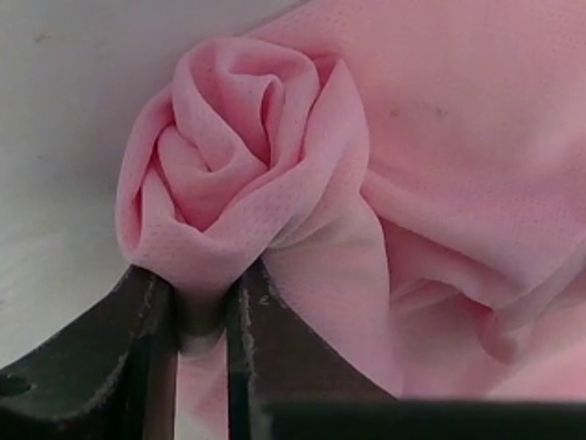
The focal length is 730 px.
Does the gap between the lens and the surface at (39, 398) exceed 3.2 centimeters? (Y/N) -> Y.
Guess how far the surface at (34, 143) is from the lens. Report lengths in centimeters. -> Looks like 13.4 centimeters.
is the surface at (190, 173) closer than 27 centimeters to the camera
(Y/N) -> Y.
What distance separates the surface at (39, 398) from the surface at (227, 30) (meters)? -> roughly 0.087 meters
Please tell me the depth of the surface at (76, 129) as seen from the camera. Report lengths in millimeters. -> Close to 136 millimeters.
